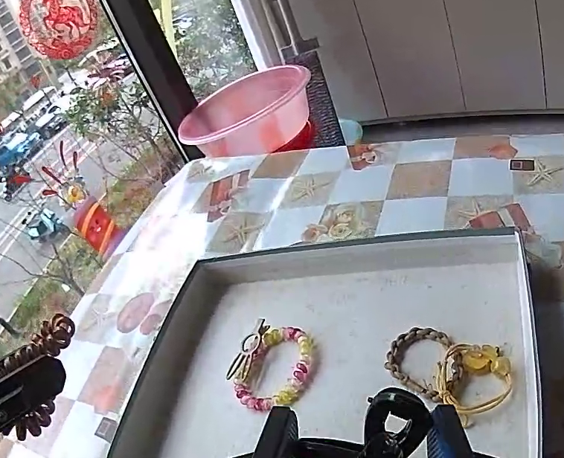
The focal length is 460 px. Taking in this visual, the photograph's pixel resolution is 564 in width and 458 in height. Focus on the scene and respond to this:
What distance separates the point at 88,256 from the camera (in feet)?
3.634

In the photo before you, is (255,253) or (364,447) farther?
(255,253)

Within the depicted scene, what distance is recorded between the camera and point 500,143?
46.0cm

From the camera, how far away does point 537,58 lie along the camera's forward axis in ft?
4.085

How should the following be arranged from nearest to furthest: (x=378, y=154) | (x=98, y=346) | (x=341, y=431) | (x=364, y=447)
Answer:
1. (x=364, y=447)
2. (x=341, y=431)
3. (x=98, y=346)
4. (x=378, y=154)

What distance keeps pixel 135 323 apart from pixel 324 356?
8.61 inches

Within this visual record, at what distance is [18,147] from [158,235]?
63.9 centimetres

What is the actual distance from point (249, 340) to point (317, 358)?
0.060 m

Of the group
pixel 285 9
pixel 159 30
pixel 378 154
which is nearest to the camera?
pixel 378 154

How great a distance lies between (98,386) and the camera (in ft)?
1.304

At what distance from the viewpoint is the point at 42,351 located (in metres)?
0.184

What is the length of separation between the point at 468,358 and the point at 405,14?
53.61 inches

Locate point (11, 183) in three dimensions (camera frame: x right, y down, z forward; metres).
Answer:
(-0.628, -0.129, 0.925)

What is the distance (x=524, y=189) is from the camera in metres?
0.387

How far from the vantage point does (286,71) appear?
128.0 centimetres

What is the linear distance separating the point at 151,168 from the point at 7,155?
1.538 feet

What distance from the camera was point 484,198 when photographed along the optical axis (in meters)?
0.398

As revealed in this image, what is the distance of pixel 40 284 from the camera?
98.6 cm

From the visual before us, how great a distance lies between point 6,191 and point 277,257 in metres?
0.826

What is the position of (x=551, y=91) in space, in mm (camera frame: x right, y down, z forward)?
(873, -502, 1304)

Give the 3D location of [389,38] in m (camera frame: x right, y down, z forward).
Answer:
(0.333, -0.656, 1.425)

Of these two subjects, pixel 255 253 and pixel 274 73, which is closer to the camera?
pixel 255 253

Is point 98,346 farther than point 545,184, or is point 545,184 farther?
point 98,346
